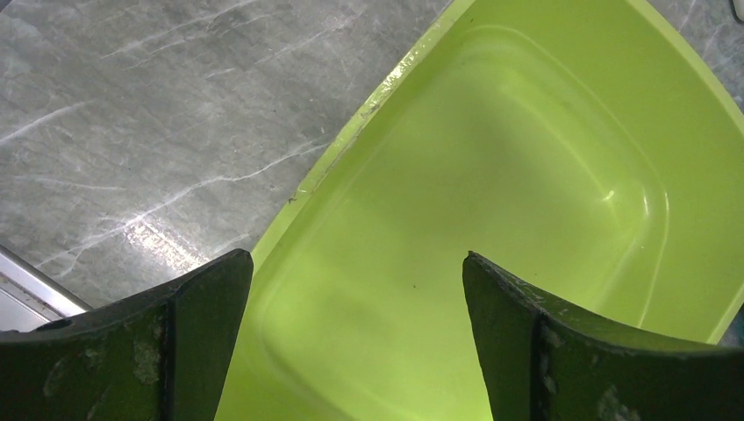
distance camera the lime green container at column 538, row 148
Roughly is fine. 12 in.
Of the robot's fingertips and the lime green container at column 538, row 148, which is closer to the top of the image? The lime green container at column 538, row 148.
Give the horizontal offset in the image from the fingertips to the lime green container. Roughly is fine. 5 in right.
